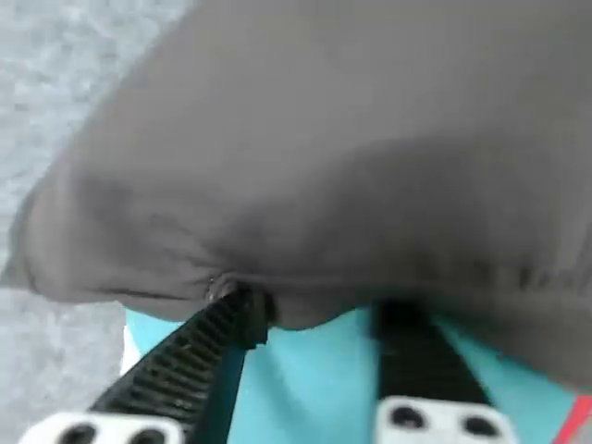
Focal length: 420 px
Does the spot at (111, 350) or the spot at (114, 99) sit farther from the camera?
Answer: spot at (111, 350)
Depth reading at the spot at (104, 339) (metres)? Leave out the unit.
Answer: 0.175
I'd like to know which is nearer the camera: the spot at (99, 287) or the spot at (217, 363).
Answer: spot at (217, 363)
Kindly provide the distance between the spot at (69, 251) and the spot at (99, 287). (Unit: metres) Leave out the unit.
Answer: 0.016
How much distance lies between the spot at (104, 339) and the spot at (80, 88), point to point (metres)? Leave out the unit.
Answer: 0.099
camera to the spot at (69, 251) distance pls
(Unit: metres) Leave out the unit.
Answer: 0.150
